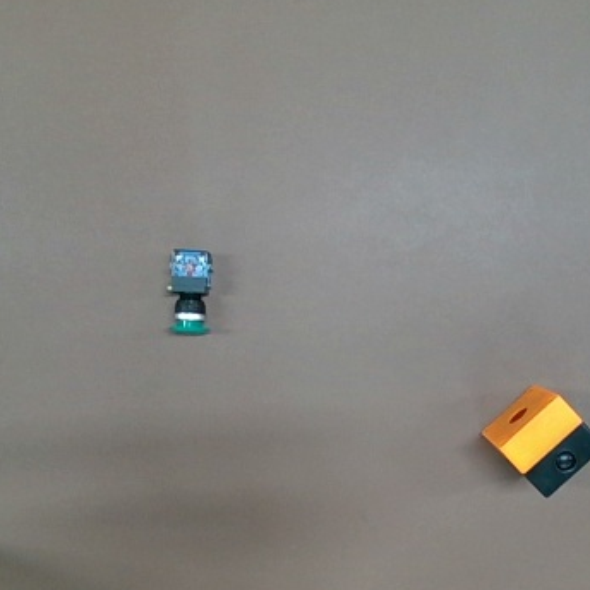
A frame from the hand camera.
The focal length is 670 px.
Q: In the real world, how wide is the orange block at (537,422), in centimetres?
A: 7.2 cm.
